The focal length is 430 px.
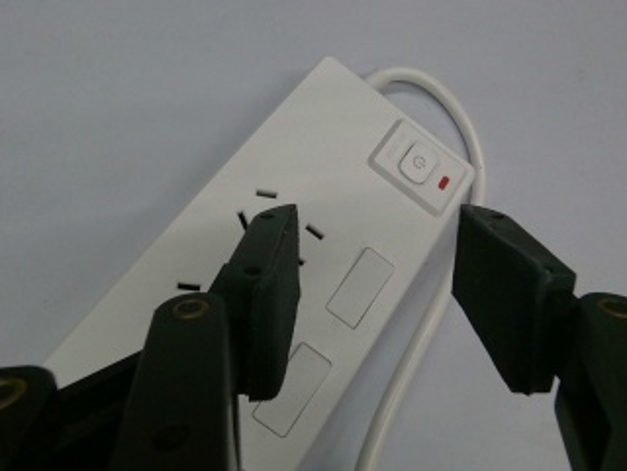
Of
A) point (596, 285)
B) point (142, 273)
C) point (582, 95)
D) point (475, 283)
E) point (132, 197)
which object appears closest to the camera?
point (475, 283)

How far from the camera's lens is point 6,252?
0.542 ft

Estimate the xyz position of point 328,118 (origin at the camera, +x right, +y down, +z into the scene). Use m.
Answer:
(0.006, -0.048, 0.176)

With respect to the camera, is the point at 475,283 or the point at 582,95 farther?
the point at 582,95

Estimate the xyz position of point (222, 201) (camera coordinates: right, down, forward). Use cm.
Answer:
(-3.3, -1.3, 16.0)

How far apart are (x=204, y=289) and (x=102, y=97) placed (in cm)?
9.9

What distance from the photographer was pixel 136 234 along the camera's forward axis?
17.5 cm

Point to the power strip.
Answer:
(326, 226)

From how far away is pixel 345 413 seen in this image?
17.2 cm

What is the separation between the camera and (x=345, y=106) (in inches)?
7.06

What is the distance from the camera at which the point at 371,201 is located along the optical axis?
0.17 meters

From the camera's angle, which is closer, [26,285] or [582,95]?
[26,285]

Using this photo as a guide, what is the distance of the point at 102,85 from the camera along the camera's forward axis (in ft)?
0.61

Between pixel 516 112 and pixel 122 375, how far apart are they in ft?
0.75

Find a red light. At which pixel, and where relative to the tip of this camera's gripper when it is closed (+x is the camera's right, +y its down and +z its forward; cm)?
(441, 183), offset (3.5, -3.0, 6.4)

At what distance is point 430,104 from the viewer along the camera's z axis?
215mm

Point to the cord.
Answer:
(451, 104)

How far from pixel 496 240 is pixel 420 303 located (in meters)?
0.10

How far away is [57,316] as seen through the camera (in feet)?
0.54

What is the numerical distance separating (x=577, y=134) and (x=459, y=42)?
8.5cm
